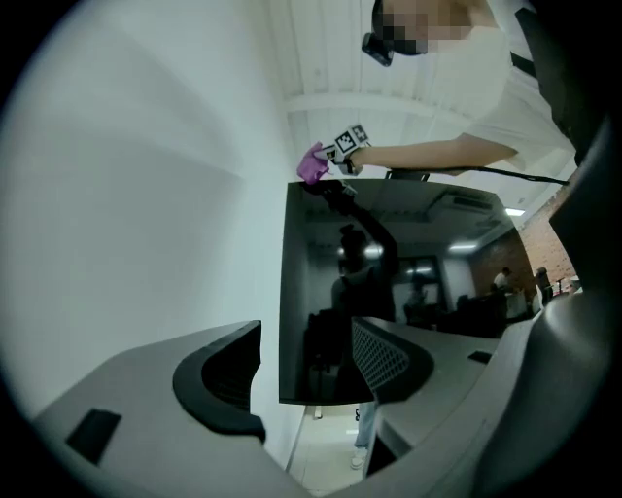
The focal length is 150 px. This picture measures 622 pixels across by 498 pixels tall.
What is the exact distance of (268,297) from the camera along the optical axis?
543mm

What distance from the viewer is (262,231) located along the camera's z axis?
0.556 metres

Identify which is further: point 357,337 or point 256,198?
point 256,198

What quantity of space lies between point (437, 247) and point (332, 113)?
62.53 inches

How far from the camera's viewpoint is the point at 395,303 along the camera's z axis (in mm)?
337

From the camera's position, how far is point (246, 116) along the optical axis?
40.6 centimetres

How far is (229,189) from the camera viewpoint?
347mm

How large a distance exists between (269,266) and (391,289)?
454mm

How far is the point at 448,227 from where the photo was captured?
0.436 metres

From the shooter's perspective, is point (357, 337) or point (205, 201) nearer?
point (357, 337)

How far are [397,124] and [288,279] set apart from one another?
1.949m

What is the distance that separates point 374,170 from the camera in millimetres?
1816

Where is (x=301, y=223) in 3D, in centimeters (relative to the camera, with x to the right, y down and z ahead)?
(-3.2, -7.2, 47.0)

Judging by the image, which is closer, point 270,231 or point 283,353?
point 283,353

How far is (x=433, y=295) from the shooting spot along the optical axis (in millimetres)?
336

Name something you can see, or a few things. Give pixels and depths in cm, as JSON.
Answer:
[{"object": "cloth", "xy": [312, 162], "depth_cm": 49.2}, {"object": "TV", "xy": [409, 291], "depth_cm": 34.8}]

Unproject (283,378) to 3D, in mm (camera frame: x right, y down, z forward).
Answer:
(-68, 322, 280)

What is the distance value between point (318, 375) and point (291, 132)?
1.895 m
